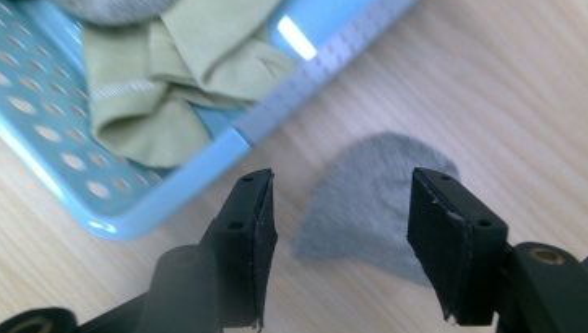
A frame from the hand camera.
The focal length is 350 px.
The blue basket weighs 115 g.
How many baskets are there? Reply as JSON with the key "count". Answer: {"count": 1}
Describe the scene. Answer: A black two-fingered gripper is above a grey piece of fabric lying on a light wood-look surface. At the upper left is a light blue basket with holes in it, holding green fabric and part of a grey item.
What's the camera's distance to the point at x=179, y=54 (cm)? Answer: It's 19.2 cm away.
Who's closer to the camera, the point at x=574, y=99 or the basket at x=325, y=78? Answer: The basket at x=325, y=78 is nearer the lens.
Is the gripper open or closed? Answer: Open
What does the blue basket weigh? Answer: 115 g
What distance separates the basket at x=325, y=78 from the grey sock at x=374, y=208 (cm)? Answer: ~10.4 cm
